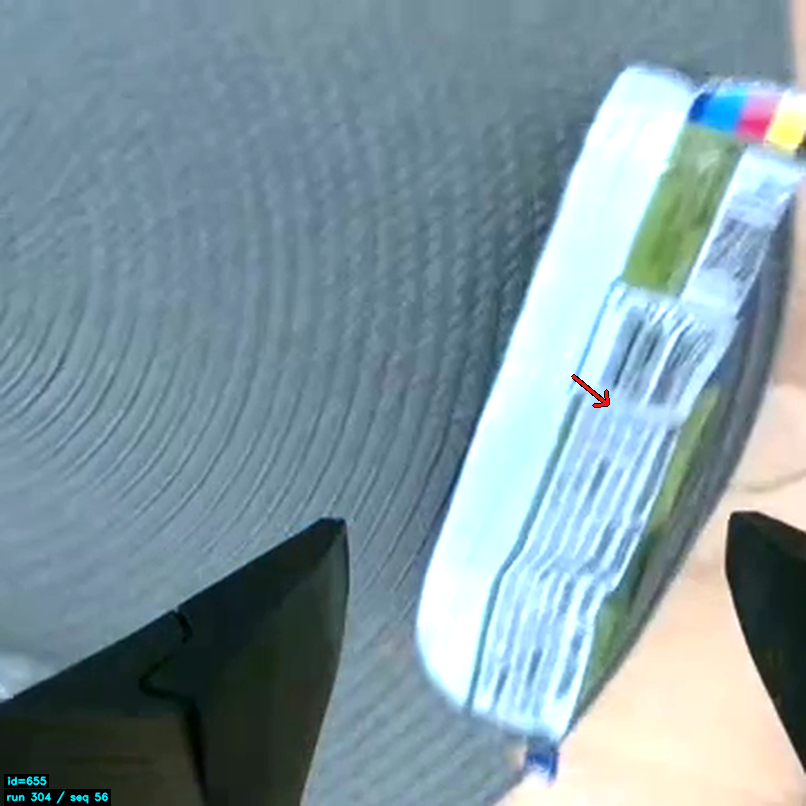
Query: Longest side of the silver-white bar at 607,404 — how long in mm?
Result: That's around 122 mm.
